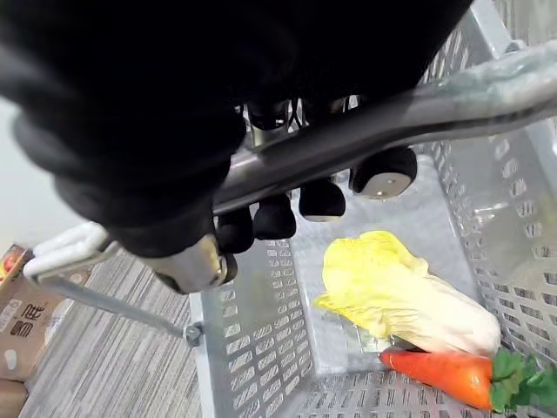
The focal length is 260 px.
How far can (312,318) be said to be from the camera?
364mm

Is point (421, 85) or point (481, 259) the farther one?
point (481, 259)

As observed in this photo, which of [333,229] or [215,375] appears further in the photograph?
[333,229]

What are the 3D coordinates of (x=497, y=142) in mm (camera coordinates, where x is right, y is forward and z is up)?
(143, 165, 49)

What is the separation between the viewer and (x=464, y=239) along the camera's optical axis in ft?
0.951

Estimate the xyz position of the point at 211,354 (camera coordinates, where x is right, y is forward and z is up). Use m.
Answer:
(-0.047, 0.203, -0.105)

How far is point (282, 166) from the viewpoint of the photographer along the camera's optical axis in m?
0.086

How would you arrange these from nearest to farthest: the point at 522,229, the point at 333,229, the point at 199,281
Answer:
the point at 199,281 → the point at 522,229 → the point at 333,229

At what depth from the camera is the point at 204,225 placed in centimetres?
7.4

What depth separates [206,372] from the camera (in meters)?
0.199

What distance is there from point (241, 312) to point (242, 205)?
17.8 cm

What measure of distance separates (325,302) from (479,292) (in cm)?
16.4

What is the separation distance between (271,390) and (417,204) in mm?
276

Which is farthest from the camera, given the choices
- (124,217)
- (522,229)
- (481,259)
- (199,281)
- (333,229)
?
(333,229)

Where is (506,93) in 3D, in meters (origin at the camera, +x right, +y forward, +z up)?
(0.059, 0.066, 0.032)

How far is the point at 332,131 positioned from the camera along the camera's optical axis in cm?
8.0

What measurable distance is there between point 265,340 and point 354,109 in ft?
0.828

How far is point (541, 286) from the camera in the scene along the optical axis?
158 mm

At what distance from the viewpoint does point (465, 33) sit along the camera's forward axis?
17.2cm

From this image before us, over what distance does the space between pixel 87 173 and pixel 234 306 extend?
0.699 feet

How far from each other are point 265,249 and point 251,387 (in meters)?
0.140

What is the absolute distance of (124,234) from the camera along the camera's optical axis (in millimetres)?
63
